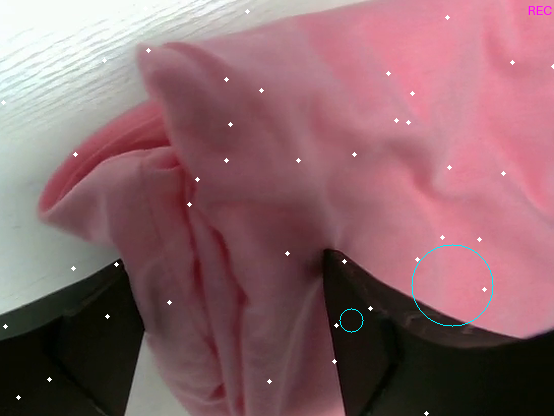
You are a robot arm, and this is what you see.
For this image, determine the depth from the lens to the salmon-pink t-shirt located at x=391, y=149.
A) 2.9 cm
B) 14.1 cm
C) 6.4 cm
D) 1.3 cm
B
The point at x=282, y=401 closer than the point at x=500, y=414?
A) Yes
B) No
B
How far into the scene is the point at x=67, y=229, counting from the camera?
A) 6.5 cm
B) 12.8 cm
B
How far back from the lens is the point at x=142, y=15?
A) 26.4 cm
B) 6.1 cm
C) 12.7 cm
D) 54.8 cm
C
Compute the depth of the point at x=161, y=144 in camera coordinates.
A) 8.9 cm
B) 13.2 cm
B
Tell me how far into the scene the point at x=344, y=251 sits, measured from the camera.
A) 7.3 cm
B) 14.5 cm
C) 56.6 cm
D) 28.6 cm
B
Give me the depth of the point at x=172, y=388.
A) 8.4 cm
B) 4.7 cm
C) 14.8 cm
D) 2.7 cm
C
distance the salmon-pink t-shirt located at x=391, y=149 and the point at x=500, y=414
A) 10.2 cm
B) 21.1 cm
A
